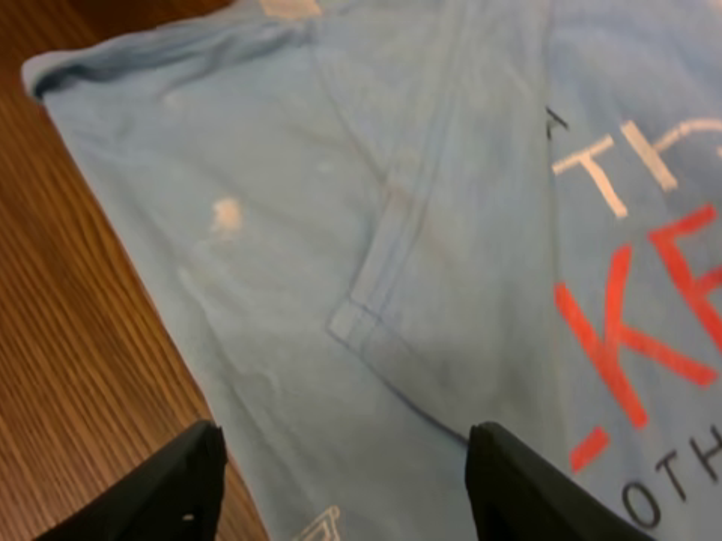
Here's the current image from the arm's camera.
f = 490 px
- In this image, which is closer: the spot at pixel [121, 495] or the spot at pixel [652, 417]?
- the spot at pixel [121, 495]
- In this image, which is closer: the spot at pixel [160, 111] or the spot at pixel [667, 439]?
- the spot at pixel [667, 439]
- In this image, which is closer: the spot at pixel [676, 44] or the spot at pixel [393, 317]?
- the spot at pixel [393, 317]
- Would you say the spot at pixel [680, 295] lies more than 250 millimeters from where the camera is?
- no
